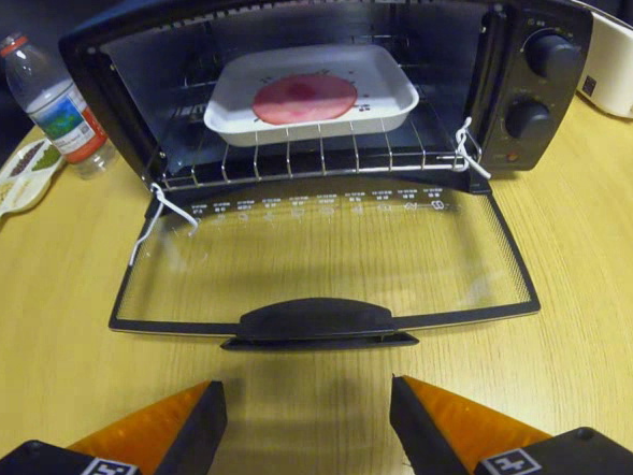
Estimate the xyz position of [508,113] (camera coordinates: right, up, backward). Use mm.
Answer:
(139, 104, -213)

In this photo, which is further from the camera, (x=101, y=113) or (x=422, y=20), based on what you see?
(x=422, y=20)

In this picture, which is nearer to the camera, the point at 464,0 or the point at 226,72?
the point at 464,0

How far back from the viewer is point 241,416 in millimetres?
198

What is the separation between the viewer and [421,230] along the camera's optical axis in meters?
0.263

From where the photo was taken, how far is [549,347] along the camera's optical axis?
7.76 inches

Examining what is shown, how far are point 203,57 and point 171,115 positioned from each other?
0.134 m

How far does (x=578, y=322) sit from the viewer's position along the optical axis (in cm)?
20.2

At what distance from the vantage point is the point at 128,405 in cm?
20.4

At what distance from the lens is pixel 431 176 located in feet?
0.815

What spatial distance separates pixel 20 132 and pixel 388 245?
781 millimetres

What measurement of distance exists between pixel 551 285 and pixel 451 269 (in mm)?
84

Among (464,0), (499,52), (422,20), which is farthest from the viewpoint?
(422,20)

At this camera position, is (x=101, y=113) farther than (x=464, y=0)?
Yes

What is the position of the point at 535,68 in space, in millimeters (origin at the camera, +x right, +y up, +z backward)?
(143, 127, -170)

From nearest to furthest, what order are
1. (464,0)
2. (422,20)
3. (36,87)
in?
(464,0) → (36,87) → (422,20)

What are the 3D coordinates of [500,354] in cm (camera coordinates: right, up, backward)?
(12.5, -8.9, -20.3)

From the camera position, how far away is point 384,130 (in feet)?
0.761

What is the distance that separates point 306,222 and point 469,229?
5.08 inches

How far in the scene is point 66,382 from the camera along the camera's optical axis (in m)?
0.215

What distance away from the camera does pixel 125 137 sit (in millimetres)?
214

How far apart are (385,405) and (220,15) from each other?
278mm

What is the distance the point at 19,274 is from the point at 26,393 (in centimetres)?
15.1
